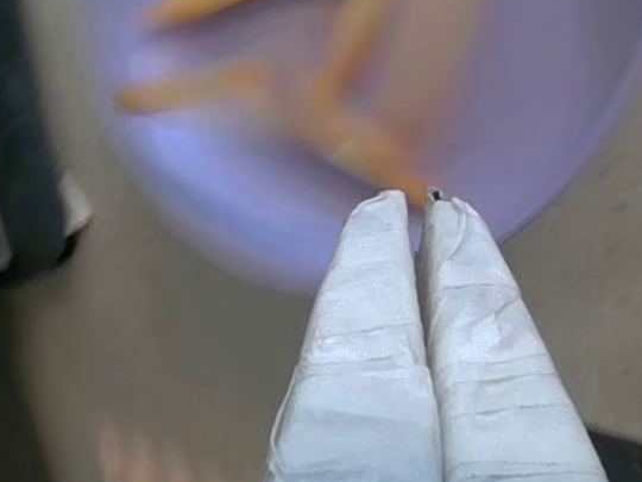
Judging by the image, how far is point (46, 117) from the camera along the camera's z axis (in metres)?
0.36

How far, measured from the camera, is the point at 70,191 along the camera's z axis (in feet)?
1.25

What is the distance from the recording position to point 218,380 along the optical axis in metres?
0.40

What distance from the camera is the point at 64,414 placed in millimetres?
484

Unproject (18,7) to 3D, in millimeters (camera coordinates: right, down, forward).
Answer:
(-131, -100, 337)

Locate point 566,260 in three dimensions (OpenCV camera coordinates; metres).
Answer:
(0.090, 0.007, 0.280)

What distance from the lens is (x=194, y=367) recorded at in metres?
0.40

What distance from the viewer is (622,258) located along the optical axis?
27.0 centimetres

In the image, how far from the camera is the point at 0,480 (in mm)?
462

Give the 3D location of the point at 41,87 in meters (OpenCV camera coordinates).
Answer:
(-0.128, -0.070, 0.354)

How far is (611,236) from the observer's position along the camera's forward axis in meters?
0.27

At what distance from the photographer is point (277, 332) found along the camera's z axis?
0.36 m
